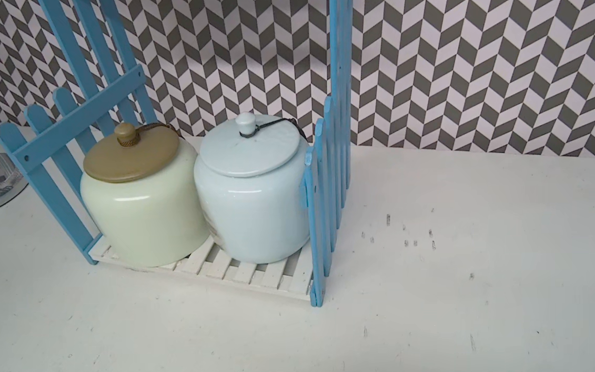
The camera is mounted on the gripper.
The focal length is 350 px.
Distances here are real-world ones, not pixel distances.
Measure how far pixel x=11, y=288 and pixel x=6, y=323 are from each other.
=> Around 49 millimetres.
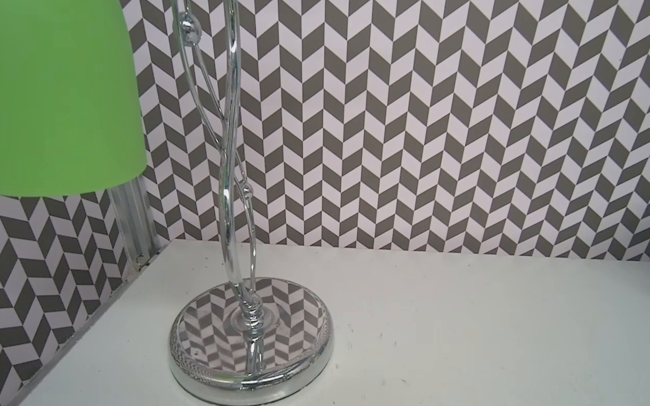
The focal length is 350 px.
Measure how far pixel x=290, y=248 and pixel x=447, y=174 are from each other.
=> Around 223 millimetres.
